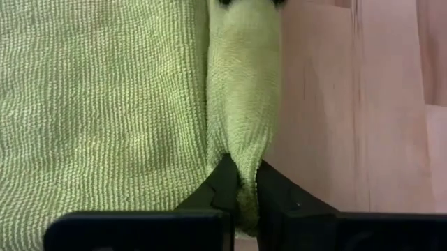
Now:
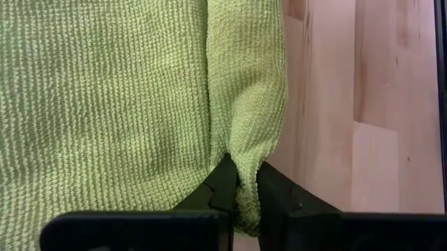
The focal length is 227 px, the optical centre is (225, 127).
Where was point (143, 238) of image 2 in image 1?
on the gripper
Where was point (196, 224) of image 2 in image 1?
on the gripper
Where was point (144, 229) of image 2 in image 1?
on the gripper
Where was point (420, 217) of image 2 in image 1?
on the gripper
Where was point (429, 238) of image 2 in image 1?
on the gripper
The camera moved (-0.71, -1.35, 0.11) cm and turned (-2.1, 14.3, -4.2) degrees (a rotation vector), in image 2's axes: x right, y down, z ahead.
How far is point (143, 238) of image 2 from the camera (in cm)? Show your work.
Match in image 1: it moves with the camera, so can't triangulate
Depth ~ 3.5 cm
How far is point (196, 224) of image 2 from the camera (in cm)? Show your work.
Match in image 1: it moves with the camera, so can't triangulate
Depth ~ 3.5 cm
